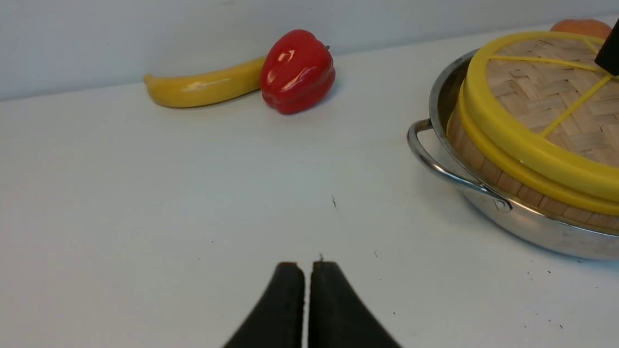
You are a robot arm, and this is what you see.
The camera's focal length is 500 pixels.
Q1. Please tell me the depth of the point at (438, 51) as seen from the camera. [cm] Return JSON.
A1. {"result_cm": 66.0}

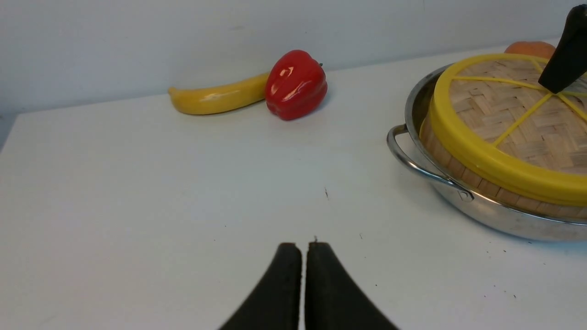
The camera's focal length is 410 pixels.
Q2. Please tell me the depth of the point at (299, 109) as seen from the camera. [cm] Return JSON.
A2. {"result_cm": 54.6}

